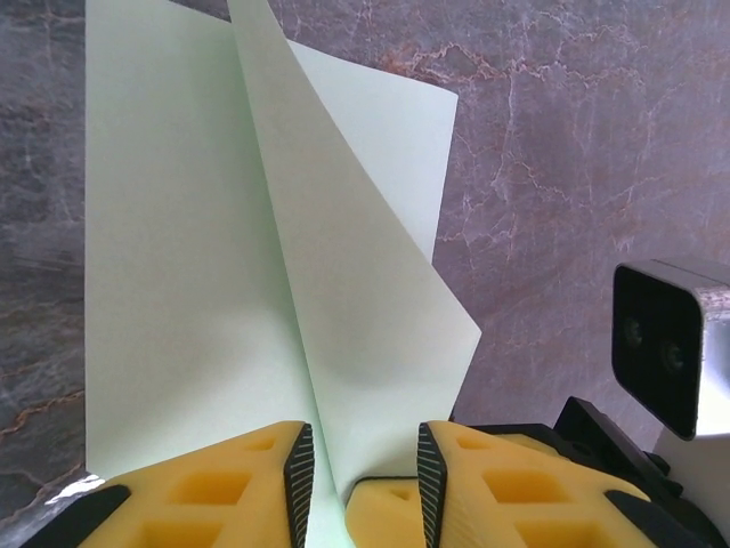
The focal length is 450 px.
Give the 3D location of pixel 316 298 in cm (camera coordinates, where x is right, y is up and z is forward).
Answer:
(-1.1, -0.6, 11.7)

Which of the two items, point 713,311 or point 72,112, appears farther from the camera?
point 713,311

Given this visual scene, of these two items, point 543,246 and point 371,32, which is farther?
point 543,246

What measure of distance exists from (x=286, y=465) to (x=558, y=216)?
0.175 metres

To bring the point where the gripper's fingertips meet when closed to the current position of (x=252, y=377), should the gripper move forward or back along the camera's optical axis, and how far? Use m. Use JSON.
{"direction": "forward", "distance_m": 0.019}

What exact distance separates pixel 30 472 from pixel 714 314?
153mm

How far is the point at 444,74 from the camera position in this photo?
138mm

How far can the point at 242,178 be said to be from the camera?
0.101 m

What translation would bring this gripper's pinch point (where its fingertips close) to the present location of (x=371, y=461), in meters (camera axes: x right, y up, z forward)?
(0.002, -0.020, 0.039)

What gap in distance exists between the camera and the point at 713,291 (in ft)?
0.361

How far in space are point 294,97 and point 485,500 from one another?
3.51 inches

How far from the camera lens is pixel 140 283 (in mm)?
91

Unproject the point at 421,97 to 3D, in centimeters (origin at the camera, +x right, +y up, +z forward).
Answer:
(1.8, 5.3, 13.3)

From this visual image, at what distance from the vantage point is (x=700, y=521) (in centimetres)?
12.8

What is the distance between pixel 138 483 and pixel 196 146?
0.210ft

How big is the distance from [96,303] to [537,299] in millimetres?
177

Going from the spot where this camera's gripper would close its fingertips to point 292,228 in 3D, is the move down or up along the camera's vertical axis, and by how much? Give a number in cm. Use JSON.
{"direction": "up", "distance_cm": 4.6}

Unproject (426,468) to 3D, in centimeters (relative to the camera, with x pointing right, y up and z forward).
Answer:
(1.3, -3.8, 8.8)

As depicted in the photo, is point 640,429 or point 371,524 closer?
point 371,524

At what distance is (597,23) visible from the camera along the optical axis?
0.195 meters

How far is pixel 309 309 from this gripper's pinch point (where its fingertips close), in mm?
38

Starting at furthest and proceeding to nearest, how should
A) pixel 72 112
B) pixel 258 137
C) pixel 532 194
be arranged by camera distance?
pixel 532 194
pixel 258 137
pixel 72 112

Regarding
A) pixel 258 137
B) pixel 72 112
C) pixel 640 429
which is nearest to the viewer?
pixel 72 112

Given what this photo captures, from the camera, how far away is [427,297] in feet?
0.411

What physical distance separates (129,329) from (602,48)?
0.225 m

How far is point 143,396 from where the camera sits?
0.313 feet

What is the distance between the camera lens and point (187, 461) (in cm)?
7.2
